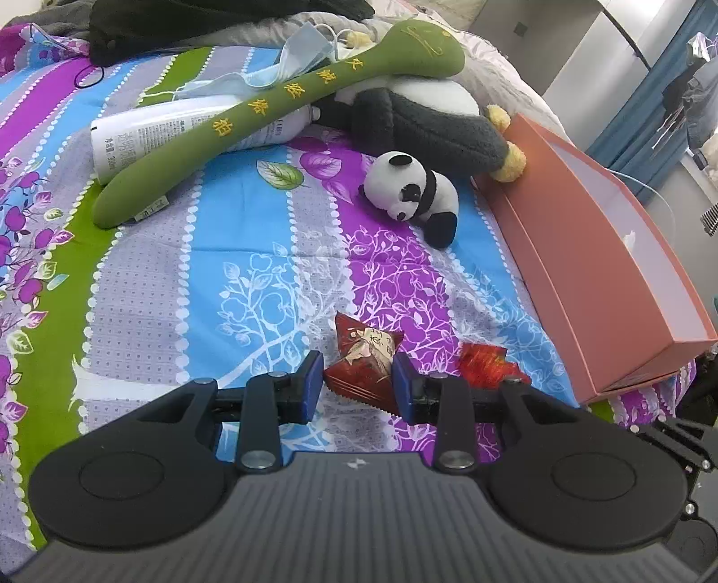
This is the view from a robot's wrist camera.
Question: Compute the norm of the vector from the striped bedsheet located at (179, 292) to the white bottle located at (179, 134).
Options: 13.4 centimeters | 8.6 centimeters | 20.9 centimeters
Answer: 13.4 centimeters

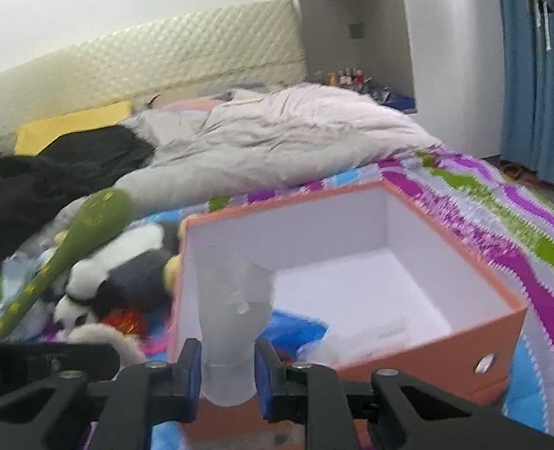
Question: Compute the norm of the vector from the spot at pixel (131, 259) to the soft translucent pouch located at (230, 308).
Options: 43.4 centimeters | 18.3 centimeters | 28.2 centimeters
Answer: 43.4 centimeters

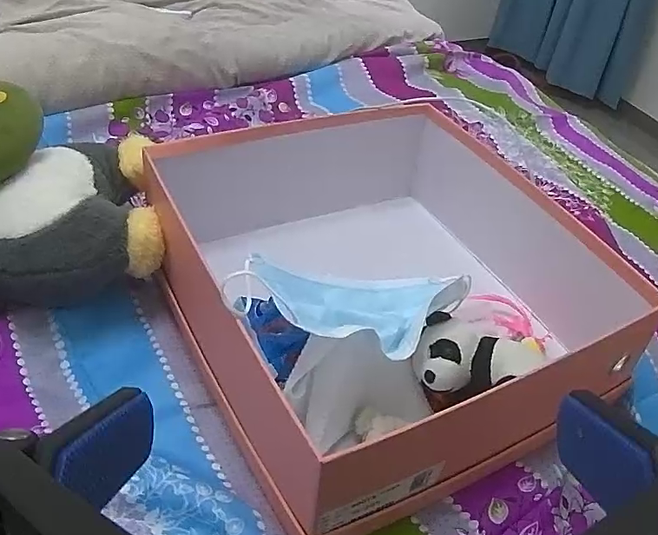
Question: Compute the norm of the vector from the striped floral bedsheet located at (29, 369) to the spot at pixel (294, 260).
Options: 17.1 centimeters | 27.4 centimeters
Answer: 27.4 centimeters

